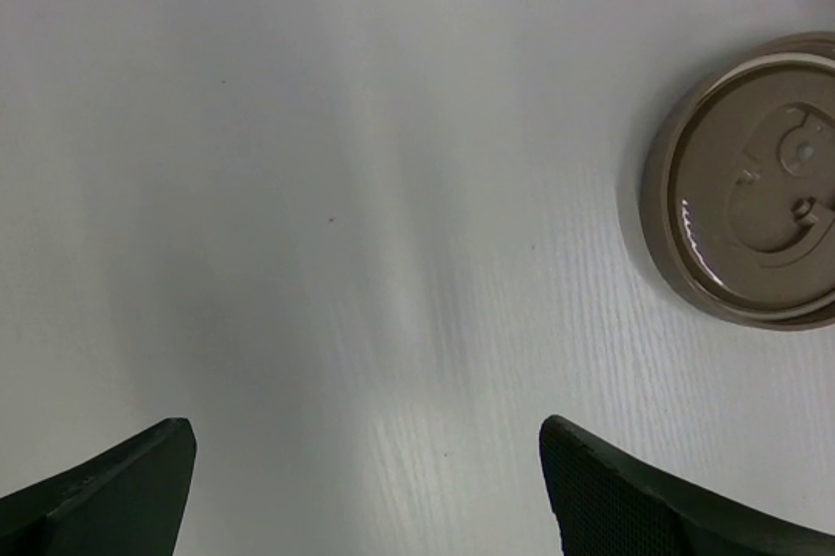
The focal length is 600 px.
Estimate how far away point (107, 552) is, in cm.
10.2
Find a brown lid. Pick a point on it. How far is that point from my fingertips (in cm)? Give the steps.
Where the fingertips would meet: at (361, 432), depth ≈ 14.9 cm
Brown lid: at (741, 193), depth ≈ 24.8 cm
Ahead = object depth - fingertip depth = 24.8 - 14.9 = 9.9 cm
Right of the fingertips ≈ 15.9 cm
Down from the fingertips ≈ -8.7 cm
Straight-line distance = √(ahead² + right² + down²) = √(9.9² + 15.9² + (-8.7)²) = 20.7 cm
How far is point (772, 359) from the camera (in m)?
0.265
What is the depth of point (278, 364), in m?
0.258
